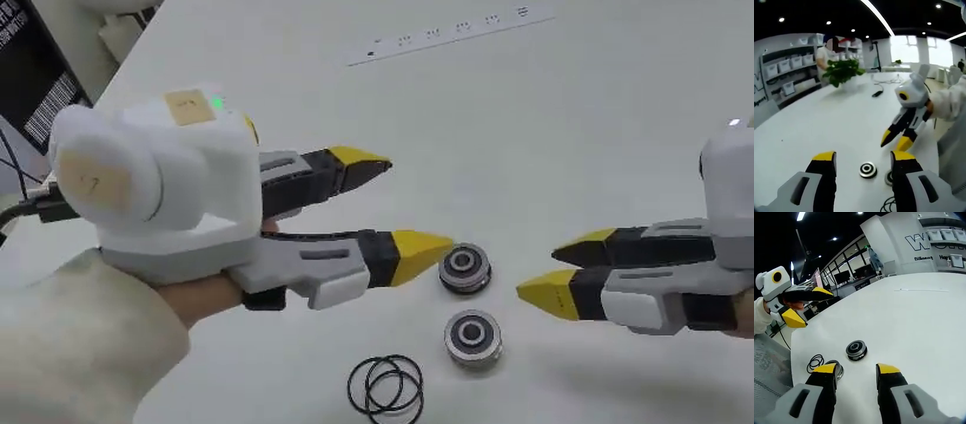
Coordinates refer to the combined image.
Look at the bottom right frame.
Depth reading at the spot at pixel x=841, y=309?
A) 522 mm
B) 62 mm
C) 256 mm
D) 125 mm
A

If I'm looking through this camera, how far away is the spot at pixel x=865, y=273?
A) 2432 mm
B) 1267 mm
A

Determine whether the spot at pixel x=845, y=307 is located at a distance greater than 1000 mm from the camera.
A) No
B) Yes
A

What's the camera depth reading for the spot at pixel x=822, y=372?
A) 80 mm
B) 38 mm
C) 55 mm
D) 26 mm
A

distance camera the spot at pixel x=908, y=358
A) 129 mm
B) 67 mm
A

